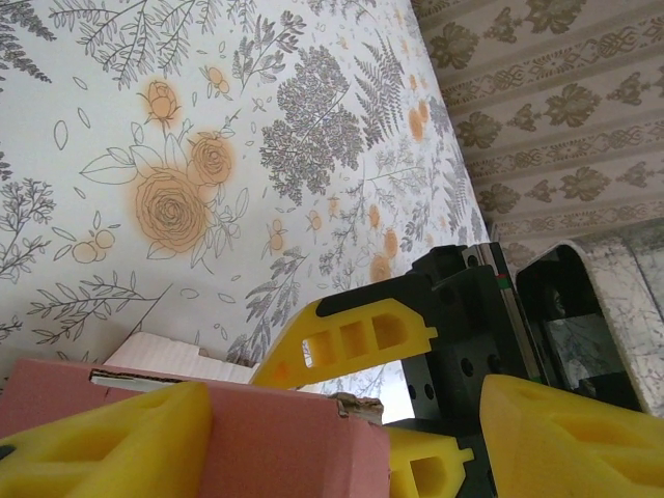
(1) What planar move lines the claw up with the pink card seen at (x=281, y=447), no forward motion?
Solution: Approximately 0.014 meters to the left and 0.005 meters down.
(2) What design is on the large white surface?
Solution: It has orange-tinted roses and grey line-drawn leaves, ferns and sprigs.
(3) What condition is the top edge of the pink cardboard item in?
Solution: Torn and ragged in places
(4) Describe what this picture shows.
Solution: Yellow and black gripper parts are seen around a pink cardboard item, with a white floral-patterned surface and a brown and beige patterned surface behind them.
